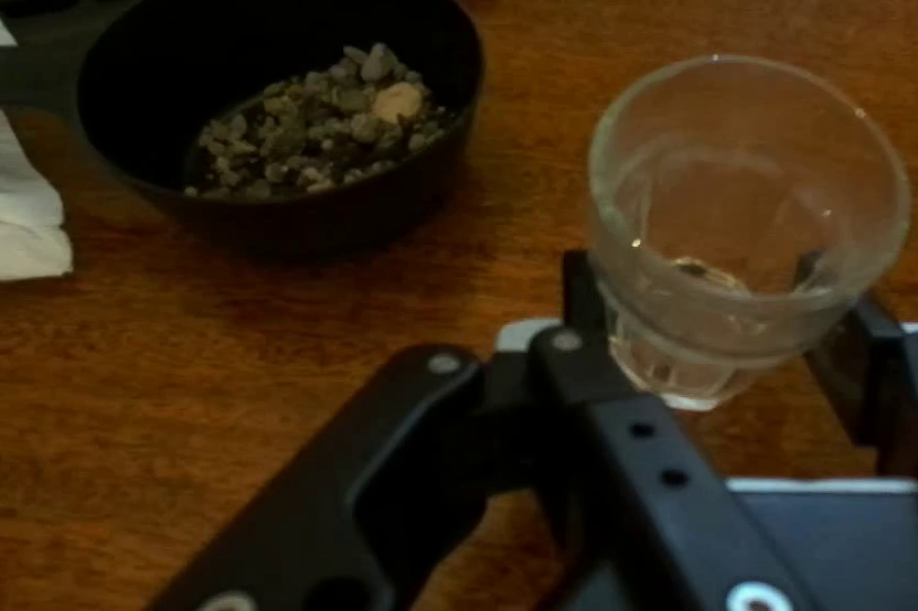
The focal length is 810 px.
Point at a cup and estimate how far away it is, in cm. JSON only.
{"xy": [749, 184], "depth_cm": 16.8}
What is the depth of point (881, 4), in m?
0.261
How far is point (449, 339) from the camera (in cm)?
19.0
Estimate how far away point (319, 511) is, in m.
0.089
